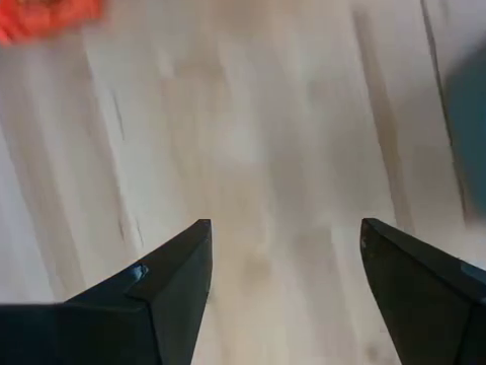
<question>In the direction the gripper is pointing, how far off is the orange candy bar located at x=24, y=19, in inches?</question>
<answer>5.1in</answer>
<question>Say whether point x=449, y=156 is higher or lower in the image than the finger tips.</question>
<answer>higher</answer>
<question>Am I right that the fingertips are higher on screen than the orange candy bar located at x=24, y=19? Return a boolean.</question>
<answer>false</answer>
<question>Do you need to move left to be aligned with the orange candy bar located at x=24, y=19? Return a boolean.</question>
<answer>true</answer>
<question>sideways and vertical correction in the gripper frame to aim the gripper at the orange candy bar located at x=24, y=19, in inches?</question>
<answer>6.3in to the left, then 3.1in up</answer>
